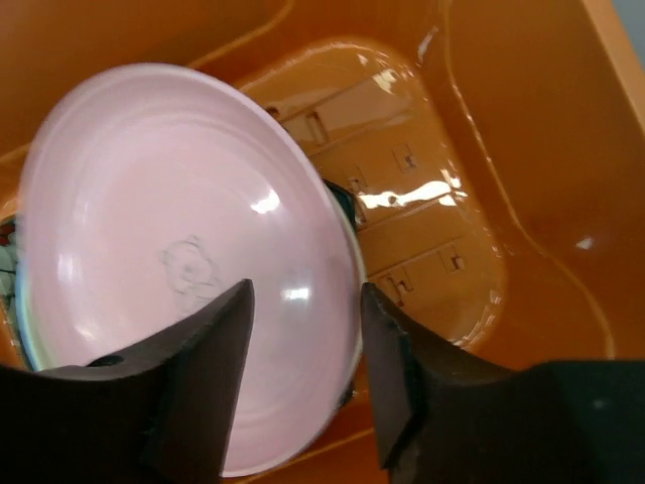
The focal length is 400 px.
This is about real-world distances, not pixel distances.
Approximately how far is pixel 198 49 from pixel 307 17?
2.76 inches

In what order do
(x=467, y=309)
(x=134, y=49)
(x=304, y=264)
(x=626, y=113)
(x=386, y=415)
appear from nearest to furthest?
(x=386, y=415) → (x=626, y=113) → (x=304, y=264) → (x=134, y=49) → (x=467, y=309)

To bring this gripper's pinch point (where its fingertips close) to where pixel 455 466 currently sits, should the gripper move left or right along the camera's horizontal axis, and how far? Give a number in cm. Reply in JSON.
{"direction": "right", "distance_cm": 2.5}

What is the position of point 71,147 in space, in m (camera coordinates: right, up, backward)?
(-0.118, 0.047, -0.183)

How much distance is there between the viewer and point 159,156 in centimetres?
18.5

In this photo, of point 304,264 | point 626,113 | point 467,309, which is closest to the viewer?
point 626,113

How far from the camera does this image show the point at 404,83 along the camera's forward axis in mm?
270

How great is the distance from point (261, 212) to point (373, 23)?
0.15m

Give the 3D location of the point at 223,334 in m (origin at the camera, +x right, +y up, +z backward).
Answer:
(-0.027, -0.023, -0.105)

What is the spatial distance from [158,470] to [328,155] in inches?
9.18

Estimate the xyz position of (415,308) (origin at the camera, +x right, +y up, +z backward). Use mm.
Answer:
(64, -42, -274)

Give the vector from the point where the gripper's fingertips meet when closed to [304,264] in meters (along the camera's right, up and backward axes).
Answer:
(-0.002, 0.009, -0.036)

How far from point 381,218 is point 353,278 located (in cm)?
10.7

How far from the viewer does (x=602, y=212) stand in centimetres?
16.0

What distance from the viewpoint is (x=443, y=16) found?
0.20 m

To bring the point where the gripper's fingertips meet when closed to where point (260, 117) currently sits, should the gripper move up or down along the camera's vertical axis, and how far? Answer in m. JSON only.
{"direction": "up", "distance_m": 0.072}

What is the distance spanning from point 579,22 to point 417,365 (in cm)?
13.4

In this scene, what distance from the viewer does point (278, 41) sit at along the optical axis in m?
0.25

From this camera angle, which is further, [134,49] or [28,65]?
[134,49]

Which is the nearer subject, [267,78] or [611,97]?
[611,97]

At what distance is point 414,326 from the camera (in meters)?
0.10

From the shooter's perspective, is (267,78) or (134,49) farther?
(267,78)

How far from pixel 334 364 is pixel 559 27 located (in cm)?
16.0

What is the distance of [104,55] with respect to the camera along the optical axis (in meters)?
0.20

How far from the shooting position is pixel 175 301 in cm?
21.3

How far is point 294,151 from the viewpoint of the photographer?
6.72 inches

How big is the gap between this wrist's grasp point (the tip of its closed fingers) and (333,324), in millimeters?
38
